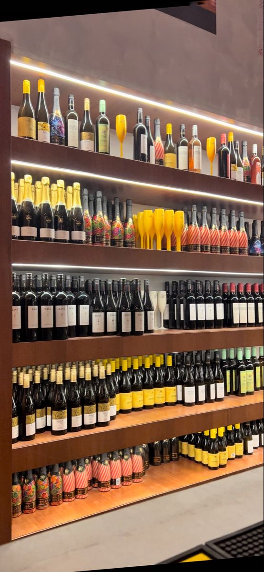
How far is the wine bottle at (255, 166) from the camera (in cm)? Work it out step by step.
Edges: (254, 143), (256, 184)
Physical size ≈ 24.8 cm
Apparent size = √((256 - 254)² + (184 - 143)²) = 41 px
Focal length ≈ 410 px
Distance from the camera = focal length × physical size / apparent size = 410 × 24.8 / 41 = 248.0 cm
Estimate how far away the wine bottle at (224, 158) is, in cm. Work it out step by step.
Edges: (223, 133), (224, 178)
Physical size ≈ 25.6 cm
Apparent size = √((224 - 223)² + (178 - 133)²) = 45 px
Distance from the camera = focal length × physical size / apparent size = 410 × 25.6 / 45 = 233.2 cm
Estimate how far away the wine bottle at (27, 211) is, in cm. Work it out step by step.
Edges: (26, 174), (28, 240)
Physical size ≈ 27.1 cm
Apparent size = √((28 - 26)² + (240 - 174)²) = 66 px
Distance from the camera = focal length × physical size / apparent size = 410 × 27.1 / 66 = 168.3 cm
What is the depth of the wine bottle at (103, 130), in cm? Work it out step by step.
Edges: (102, 99), (102, 153)
Physical size ≈ 25.2 cm
Apparent size = 153 - 99 = 54 px
Distance from the camera = focal length × physical size / apparent size = 410 × 25.2 / 54 = 191.3 cm
